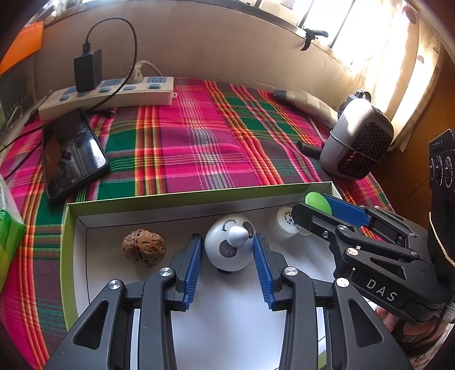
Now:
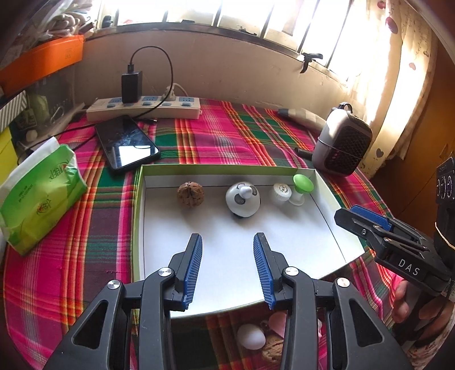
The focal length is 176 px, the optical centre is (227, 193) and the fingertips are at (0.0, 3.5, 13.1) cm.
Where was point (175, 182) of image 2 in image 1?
[127, 219]
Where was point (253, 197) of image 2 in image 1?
[248, 240]
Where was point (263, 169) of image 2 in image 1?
[261, 190]
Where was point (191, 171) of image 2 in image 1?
[148, 204]
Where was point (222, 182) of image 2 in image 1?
[199, 213]
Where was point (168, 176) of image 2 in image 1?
[113, 214]
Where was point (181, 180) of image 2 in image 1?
[131, 217]
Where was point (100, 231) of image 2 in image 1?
[44, 294]
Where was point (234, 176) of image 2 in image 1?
[218, 204]
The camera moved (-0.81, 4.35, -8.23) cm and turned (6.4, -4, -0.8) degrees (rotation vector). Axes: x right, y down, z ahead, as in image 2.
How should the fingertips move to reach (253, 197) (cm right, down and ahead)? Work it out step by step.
In image 1: (248, 240)
Lens distortion: small
Without the rotation = (248, 240) rotated by (-6.4, 4, 0.8) degrees = (261, 263)
Disparity in y = 263 - 197 = 66 px
Pixels from centre = 263 - 193 = 70 px
Depth = (focal length * move down - pixels from centre * move ahead) / disparity = (176 * 4.35 - 70 * (-8.23)) / 66 = (765.6 - (-576.1)) / 66 = 1341.7 / 66 = 20.3 cm
Right of the camera = (x - centre x) * depth / focal length = (253 - 227) * 20.3 / 176 = 3.0 cm
Down from the camera = (y - centre y) * depth / focal length = (197 - 193) * 20.3 / 176 = 0.5 cm
From the fingertips = (right, down, depth) - fingertips = (3.0, 0.5, 20.3) - (0.0, 3.5, 13.1) = (3.0, -3.0, 7.2) cm
If I closed now, would that point be between the fingertips? no
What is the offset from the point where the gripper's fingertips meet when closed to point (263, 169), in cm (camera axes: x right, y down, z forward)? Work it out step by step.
In image 1: (261, 190)
Lens distortion: small
Without the rotation = (261, 190) rotated by (-6.4, 4, 0.8) degrees = (274, 210)
Disparity in y = 210 - 169 = 41 px
Pixels from centre = 210 - 193 = 17 px
Depth = (focal length * move down - pixels from centre * move ahead) / disparity = (176 * 4.35 - 17 * (-8.23)) / 41 = (765.6 - (-139.91)) / 41 = 905.51 / 41 = 22.1 cm
Right of the camera: about 4.7 cm
Down from the camera: about -3.1 cm
From the fingertips = (right, down, depth) - fingertips = (4.7, -3.1, 22.1) - (0.0, 3.5, 13.1) = (4.7, -6.6, 9.0) cm
If I closed now, would that point be between the fingertips? no
